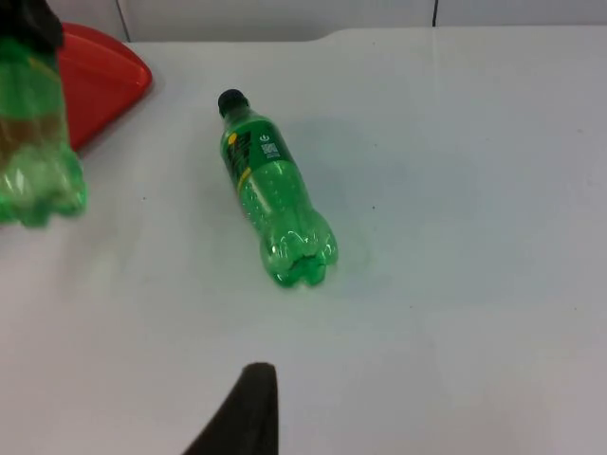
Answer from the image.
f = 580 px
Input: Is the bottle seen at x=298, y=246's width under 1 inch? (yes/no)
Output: No.
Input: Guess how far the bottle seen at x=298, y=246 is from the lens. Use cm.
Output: 44.8 centimetres.
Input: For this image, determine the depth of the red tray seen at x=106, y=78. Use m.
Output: 0.673 metres.
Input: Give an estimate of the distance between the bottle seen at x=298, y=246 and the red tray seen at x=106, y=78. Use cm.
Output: 37.1 centimetres.
